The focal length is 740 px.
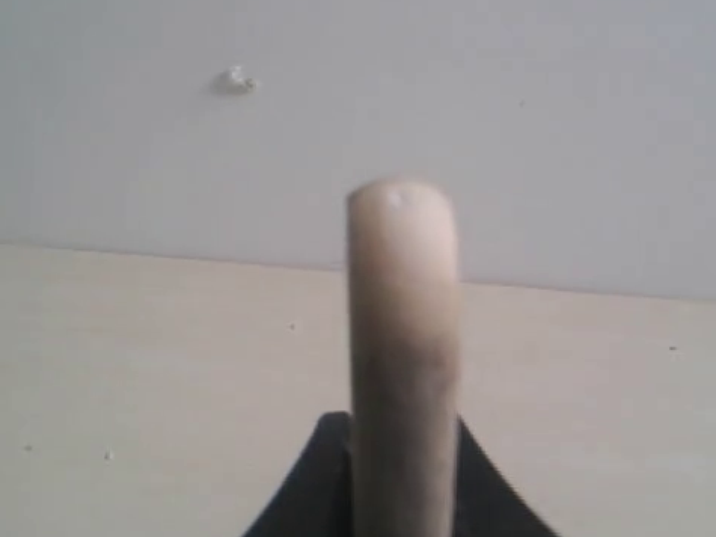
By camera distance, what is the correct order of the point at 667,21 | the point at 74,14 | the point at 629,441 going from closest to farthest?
the point at 629,441
the point at 667,21
the point at 74,14

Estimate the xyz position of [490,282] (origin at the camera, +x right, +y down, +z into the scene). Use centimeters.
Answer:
(9.1, 1.0, 50.6)

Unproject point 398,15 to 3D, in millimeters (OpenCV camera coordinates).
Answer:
(23, -145, 425)

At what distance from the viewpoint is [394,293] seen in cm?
7.0

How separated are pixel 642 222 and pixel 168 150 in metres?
0.308

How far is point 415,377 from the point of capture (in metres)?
0.072

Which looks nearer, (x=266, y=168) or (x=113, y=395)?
(x=113, y=395)

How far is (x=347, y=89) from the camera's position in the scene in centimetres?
45.0

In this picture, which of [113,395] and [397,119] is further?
[397,119]

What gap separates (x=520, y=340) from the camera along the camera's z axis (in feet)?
1.469

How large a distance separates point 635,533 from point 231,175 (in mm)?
315

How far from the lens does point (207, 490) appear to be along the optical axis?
33.2 centimetres

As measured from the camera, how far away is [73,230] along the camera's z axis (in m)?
0.521

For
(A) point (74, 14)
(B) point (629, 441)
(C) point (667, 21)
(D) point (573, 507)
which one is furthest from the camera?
(A) point (74, 14)

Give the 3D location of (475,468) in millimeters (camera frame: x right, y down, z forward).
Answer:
(15, 25, 95)

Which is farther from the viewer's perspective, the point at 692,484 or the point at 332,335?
the point at 332,335

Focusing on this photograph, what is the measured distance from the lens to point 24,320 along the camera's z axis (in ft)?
1.468

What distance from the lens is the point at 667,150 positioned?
0.445 metres

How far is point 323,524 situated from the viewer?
0.276 ft

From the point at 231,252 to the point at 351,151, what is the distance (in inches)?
4.51

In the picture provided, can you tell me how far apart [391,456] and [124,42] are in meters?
0.431

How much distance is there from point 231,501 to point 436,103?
25.6 cm

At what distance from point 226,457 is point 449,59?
0.832 ft
